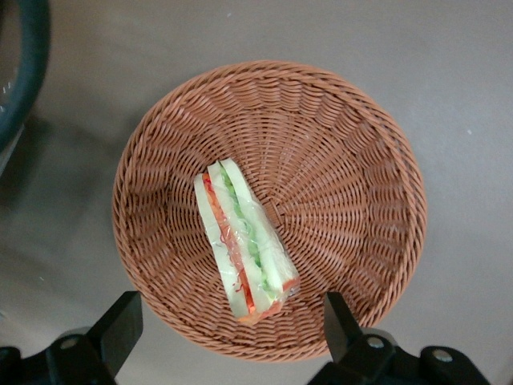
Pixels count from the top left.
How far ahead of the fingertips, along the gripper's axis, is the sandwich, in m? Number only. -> 0.090
